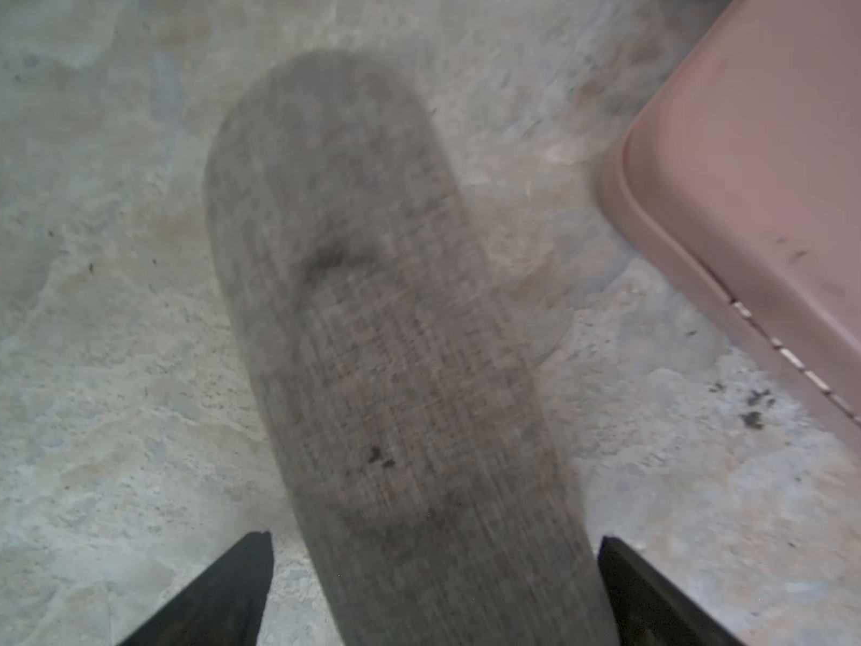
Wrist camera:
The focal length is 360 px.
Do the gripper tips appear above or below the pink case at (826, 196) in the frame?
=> below
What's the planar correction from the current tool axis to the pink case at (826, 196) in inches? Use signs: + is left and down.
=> [-3.2, -3.1]
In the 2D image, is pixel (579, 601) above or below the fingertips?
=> below
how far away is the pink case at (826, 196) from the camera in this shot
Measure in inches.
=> 2.9
